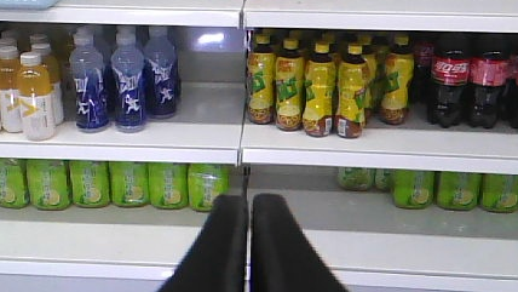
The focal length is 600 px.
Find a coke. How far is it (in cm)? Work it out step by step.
Pixel: (450, 62)
Edges: (431, 78), (466, 81)
Size in pixels = √((466 − 431)² + (81 − 78)²) = 35 px
Physical size ≈ 7.3 cm
Depth = focal length × physical size / size in pixels = 600 × 7.3 / 35 = 125.1 cm
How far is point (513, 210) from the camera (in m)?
1.464
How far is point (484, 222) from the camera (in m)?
1.429
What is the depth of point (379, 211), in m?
1.309
